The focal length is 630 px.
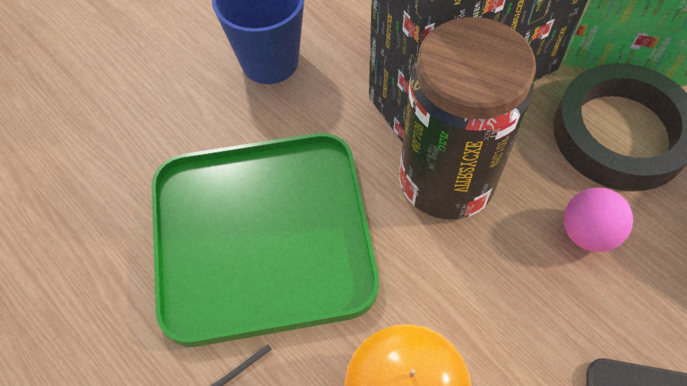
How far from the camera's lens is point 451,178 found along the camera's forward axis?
419mm

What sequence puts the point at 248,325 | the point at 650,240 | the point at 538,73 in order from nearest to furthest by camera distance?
the point at 248,325 < the point at 650,240 < the point at 538,73

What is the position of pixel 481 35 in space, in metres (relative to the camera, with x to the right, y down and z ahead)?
(0.082, -0.094, 0.377)

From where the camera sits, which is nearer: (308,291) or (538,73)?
(308,291)

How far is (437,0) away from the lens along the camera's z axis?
377mm

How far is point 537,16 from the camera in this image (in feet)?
1.489

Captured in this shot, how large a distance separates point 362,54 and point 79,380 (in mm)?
341

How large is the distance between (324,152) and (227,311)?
0.146 m

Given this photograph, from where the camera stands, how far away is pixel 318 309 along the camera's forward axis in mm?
441

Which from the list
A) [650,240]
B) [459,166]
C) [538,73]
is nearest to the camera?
[459,166]

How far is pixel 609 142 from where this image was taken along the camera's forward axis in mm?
507

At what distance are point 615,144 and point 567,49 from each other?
91mm

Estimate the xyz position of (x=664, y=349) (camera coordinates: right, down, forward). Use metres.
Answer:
(0.216, 0.106, 0.427)

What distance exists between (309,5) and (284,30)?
0.384 ft

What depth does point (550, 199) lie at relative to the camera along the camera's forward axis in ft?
1.586

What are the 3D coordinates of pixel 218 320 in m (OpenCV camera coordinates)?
(-0.087, 0.089, 0.439)

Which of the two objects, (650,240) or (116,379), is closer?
(116,379)

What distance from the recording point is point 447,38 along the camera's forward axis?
14.80 inches

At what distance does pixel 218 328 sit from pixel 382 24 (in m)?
0.240

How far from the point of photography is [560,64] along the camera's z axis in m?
0.547

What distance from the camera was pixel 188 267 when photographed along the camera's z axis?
45.8cm

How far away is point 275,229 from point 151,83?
183mm
